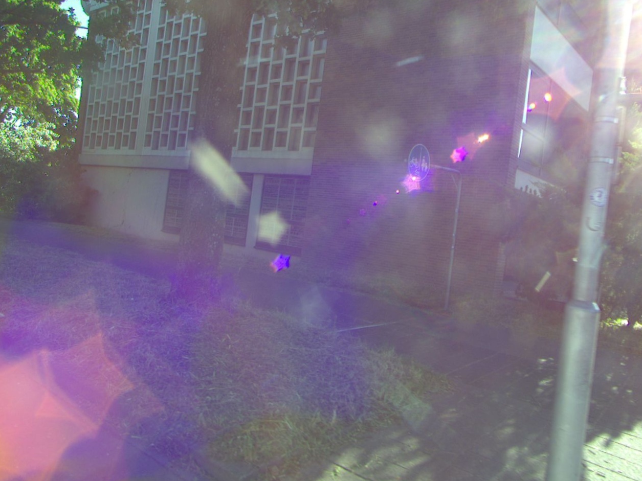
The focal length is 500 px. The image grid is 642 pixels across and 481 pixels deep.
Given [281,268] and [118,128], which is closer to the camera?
[281,268]

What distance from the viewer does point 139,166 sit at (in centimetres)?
2034

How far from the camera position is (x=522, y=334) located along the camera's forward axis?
8248 mm

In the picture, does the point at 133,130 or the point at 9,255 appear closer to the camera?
the point at 9,255

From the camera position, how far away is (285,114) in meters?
15.8

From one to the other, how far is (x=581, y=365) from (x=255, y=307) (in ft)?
14.6

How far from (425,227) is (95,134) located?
1717 centimetres

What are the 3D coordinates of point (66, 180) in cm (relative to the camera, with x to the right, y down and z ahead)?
(-1121, -254, 2243)

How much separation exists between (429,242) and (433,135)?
2502mm

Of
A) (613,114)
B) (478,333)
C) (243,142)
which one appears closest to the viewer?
(613,114)

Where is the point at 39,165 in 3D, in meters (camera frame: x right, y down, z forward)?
(-12.29, -3.16, 22.23)

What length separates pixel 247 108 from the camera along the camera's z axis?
16.6 m

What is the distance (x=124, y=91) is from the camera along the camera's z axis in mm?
21882

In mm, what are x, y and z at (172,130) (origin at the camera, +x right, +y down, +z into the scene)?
(-5657, -4054, 19243)

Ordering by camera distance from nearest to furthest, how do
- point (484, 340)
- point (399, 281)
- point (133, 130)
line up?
1. point (484, 340)
2. point (399, 281)
3. point (133, 130)

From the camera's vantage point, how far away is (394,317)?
8478 millimetres

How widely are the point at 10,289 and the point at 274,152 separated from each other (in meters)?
10.0

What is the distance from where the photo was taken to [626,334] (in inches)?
332

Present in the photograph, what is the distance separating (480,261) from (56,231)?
14828mm

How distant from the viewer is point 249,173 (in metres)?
16.4

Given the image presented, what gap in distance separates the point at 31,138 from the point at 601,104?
2968cm

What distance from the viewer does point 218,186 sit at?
5870 mm
